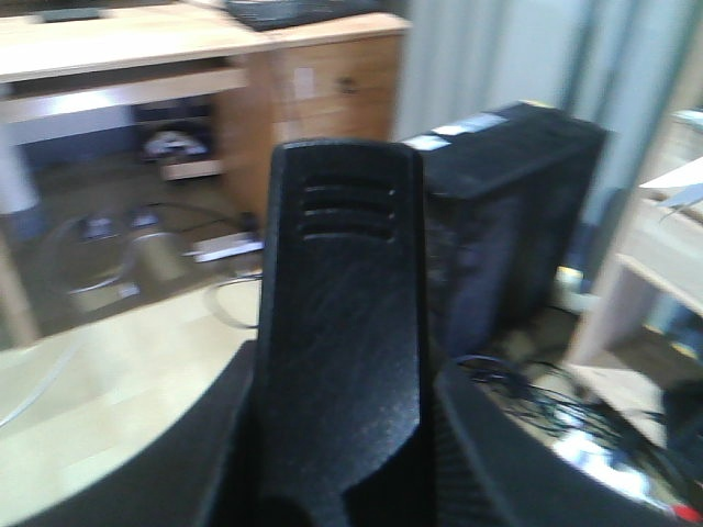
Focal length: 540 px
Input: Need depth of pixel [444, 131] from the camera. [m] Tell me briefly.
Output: Depth: 1.30 m.
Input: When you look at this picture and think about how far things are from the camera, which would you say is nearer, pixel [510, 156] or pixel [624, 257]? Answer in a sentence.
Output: Pixel [624, 257] is nearer.
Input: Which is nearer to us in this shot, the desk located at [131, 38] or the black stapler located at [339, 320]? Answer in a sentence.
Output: I'd say the black stapler.
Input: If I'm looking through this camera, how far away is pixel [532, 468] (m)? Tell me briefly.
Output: 0.07 m from the camera.
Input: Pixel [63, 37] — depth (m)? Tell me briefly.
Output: About 1.23 m.
